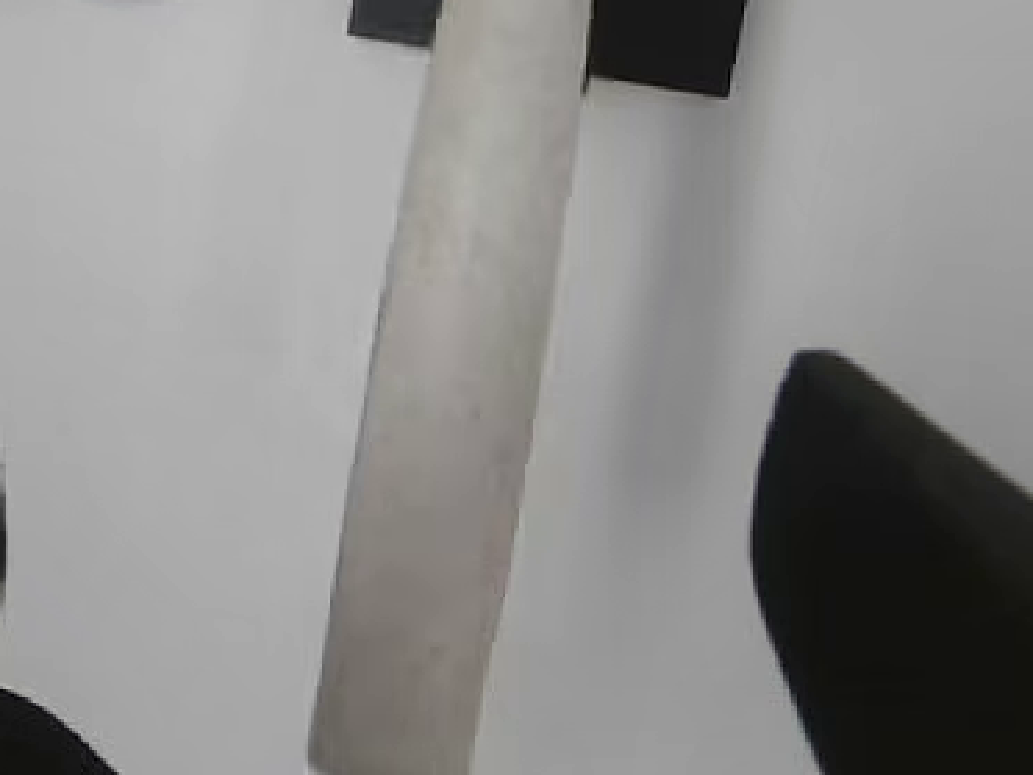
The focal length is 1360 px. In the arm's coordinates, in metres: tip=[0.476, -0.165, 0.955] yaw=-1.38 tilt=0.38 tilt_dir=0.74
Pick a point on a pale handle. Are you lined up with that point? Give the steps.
Pale handle: pixel (459, 270)
Where the gripper would land: (427, 404)
Gap right in the image: about 0.004 m
Gap up in the image: about 0.015 m
Image right, in the arm's axes = (cos(yaw), sin(yaw)) = (cos(-1.38), sin(-1.38)) = (0.190, -0.982)
Image up, in the arm's axes = (-sin(yaw), cos(yaw)) = (0.982, 0.190)
Move = gap right * image right + gap up * image up = 0.004 * (0.190, -0.982) + 0.015 * (0.982, 0.190) = (0.015, -0.001) m
New position = tip + move = (0.476, -0.165) + (0.015, -0.001) = (0.491, -0.166) m
Distance to move = sqrt(0.015^2 + (-0.001)^2) = 0.015 m
Lined up (within 0.02 m)? 0.015 < 0.02, so yes
